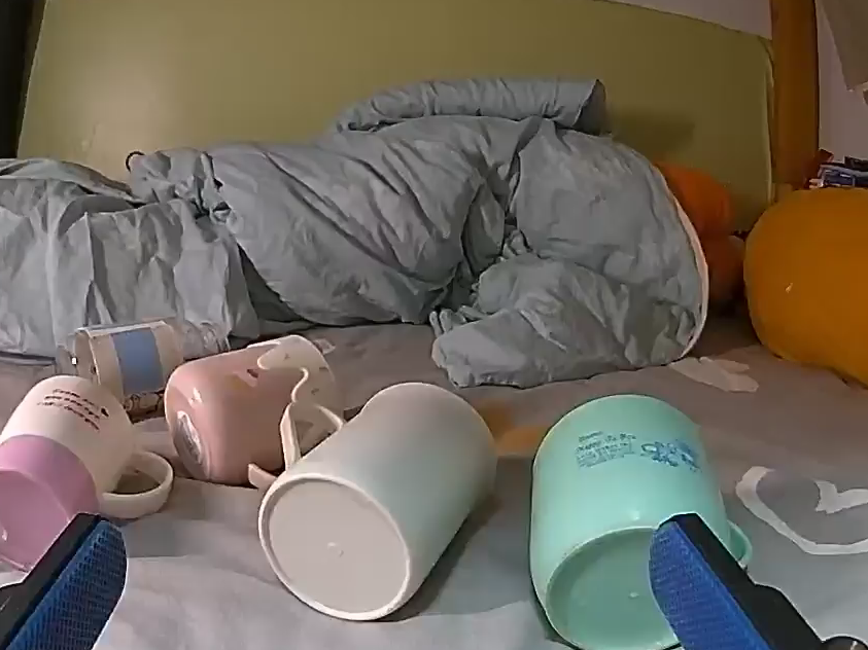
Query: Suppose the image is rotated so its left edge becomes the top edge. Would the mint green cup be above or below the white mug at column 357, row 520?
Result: below
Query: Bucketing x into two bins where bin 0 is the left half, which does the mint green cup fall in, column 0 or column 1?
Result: column 1
